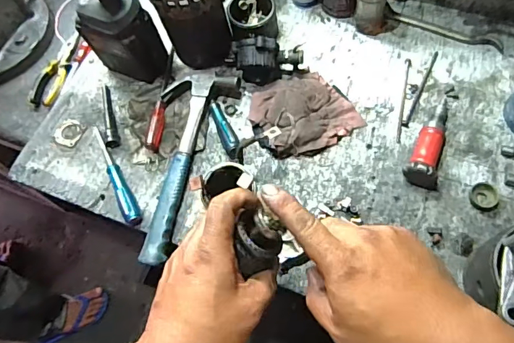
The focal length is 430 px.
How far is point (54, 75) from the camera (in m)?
0.858
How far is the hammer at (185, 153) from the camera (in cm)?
71.9
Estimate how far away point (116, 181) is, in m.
0.708
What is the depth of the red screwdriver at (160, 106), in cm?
77.8
